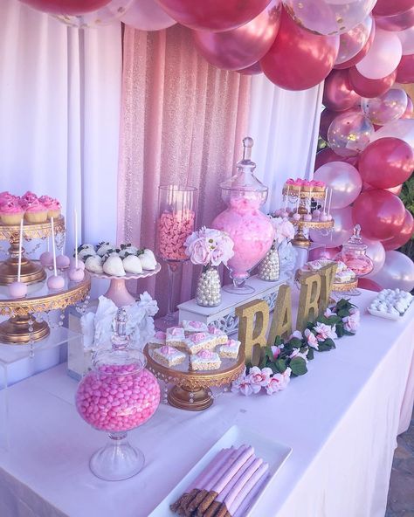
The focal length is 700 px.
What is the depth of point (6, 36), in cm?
160.6
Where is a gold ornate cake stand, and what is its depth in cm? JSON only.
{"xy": [194, 382], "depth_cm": 157.5}
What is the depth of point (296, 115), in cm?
273.7
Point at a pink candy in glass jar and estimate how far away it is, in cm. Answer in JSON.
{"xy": [117, 403], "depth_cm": 136.4}
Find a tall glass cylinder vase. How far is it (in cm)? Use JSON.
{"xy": [174, 237], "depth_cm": 196.3}
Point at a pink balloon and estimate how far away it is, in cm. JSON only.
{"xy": [299, 57], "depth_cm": 188.5}
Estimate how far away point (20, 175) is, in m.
1.708
